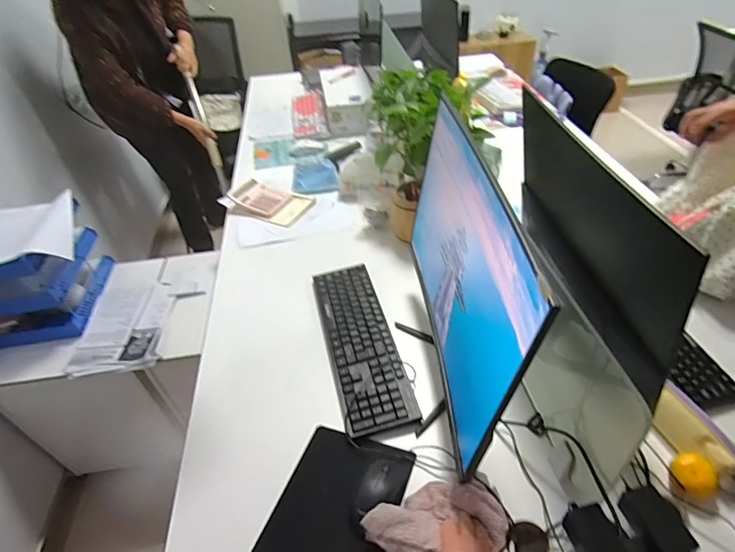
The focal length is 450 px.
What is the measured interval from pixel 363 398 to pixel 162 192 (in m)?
2.050

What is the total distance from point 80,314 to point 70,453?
0.467 meters

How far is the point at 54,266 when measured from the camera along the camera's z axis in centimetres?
113.7

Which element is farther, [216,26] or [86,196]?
[216,26]

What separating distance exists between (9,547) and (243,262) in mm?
919

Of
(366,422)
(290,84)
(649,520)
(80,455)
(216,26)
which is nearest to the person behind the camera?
(649,520)

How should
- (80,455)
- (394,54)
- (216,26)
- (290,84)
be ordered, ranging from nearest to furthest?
1. (80,455)
2. (394,54)
3. (290,84)
4. (216,26)

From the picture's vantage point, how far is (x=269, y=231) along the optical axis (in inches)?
46.95

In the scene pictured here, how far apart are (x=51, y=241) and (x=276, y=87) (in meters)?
1.155

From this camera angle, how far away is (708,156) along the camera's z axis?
942mm

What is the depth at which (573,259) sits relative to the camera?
0.760 metres

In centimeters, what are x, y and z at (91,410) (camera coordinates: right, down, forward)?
(-82.1, 40.9, 136.9)

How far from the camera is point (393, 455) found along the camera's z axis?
2.232 feet

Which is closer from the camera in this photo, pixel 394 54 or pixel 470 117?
pixel 470 117

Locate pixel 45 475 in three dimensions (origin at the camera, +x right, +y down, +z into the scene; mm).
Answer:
(-911, 570, 1291)

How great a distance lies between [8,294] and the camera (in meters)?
1.135

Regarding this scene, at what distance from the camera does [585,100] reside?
5.736 ft

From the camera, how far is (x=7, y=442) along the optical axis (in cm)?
119.5

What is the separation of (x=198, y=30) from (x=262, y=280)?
6.236 ft

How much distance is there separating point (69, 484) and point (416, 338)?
120.1 centimetres

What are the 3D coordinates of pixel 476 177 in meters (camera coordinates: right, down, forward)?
(0.143, -0.126, 0.581)

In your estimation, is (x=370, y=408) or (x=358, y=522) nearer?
(x=358, y=522)

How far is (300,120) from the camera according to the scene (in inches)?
65.64
